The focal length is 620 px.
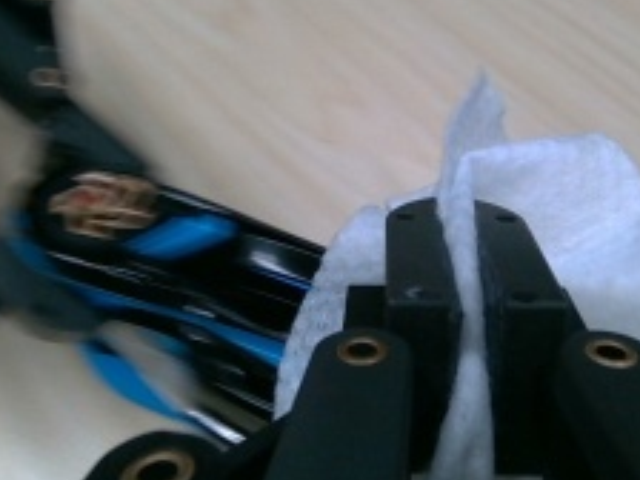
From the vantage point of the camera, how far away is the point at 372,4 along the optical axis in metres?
0.279

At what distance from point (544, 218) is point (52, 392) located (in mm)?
134

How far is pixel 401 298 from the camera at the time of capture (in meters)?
0.074

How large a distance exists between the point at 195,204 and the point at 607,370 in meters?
0.105

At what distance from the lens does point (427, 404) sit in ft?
0.245

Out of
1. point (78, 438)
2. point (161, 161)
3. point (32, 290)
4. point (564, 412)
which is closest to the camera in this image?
point (564, 412)

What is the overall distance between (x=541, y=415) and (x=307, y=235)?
136 millimetres

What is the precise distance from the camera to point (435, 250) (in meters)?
0.085

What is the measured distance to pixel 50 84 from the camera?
14.3cm

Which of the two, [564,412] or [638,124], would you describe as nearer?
[564,412]

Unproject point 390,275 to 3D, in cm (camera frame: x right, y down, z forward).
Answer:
(0.9, 0.4, 7.9)

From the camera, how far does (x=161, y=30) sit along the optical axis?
265 mm

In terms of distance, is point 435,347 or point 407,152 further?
point 407,152

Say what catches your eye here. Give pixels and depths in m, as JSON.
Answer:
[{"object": "car", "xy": [170, 250], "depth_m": 0.143}]

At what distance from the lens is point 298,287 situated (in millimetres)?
132

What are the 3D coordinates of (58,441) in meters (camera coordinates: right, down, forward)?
(-0.065, 0.050, 0.166)

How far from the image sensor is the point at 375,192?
0.213 meters

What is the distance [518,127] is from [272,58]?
0.103 m
